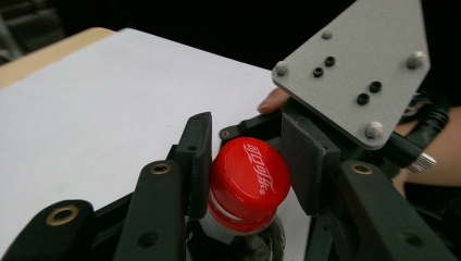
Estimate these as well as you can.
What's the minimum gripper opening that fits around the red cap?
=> 29 millimetres
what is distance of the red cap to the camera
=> 87 millimetres
